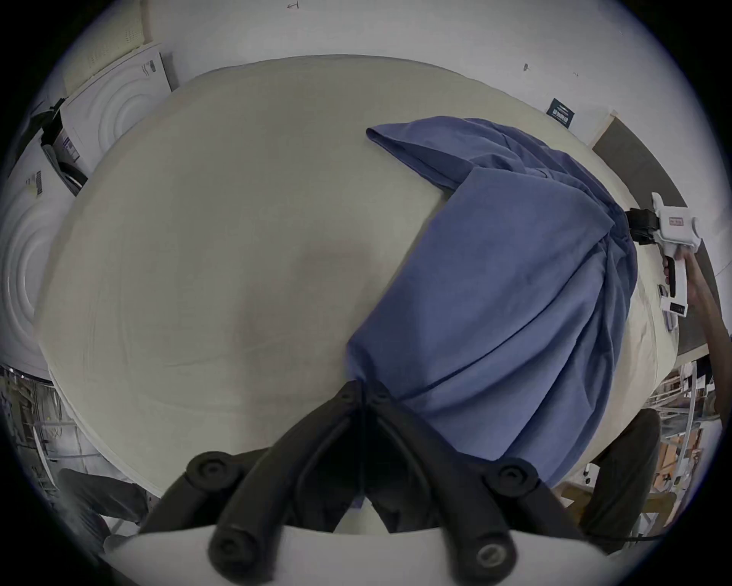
[request] Depth ordering question: pixel (269, 161) in front of pixel (317, 114) relative to the camera? Yes or no?
[reply] Yes
[request] From pixel (269, 161), how far is pixel (323, 105)? Tell me briefly.
[reply] Best guess: 15.0 centimeters.
[request] Which has the larger distance to the camera, pixel (199, 429) or pixel (377, 110)? Tell me briefly.
[reply] Pixel (377, 110) is further away.
[request] Could you work out the distance between pixel (377, 124) and pixel (317, 114)? Tell me briefly.
[reply] My estimate is 8.1 centimeters.
[request] Find the distance between pixel (323, 105) and the camera. Tell me briefly.
[reply] The depth is 22.9 centimeters.
[request] Estimate the camera's range to pixel (377, 124). Tell me briefly.
[reply] 21.7 centimeters from the camera.
[request] I want to know how far pixel (349, 110) is from the camera. Tell me briefly.
[reply] About 22.5 centimeters from the camera.
